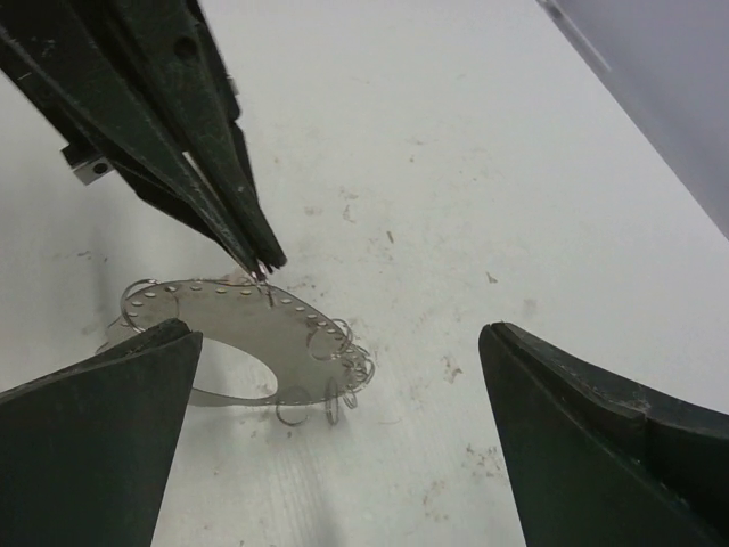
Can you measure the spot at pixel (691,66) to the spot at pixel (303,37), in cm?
about 44.7 centimeters
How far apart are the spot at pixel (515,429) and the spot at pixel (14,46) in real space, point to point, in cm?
about 17.4 centimeters
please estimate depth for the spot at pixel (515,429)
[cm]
about 12.4 centimeters
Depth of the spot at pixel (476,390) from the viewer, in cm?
about 36.6 centimeters
